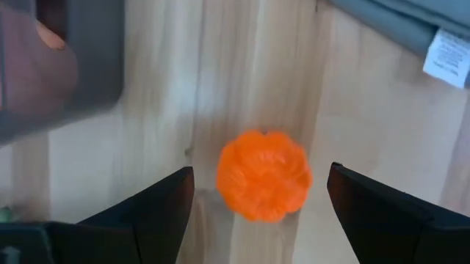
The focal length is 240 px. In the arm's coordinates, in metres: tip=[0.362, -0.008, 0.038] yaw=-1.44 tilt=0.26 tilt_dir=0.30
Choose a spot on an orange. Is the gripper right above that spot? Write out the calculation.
Orange: pixel (265, 176)
Going straight down, the gripper lands at: (258, 172)
Gap right in the picture ≈ 0.003 m
Gap up in the picture ≈ -0.001 m
Picture right, in the arm's axes = (cos(yaw), sin(yaw)) = (cos(-1.44), sin(-1.44)) = (0.130, -0.991)
Picture up, in the arm's axes = (-sin(yaw), cos(yaw)) = (0.991, 0.130)
Move = gap right × picture right + gap up × picture up = 0.003 × (0.130, -0.991) + (-0.001) × (0.991, 0.130) = (-0.001, -0.003) m
New position = tip + move = (0.362, -0.008) + (-0.001, -0.003) = (0.361, -0.011) m
Distance to move = √((-0.001)² + (-0.003)²) = 0.003 m
Lined up (within 0.02 m)? 0.003 < 0.02, so yes
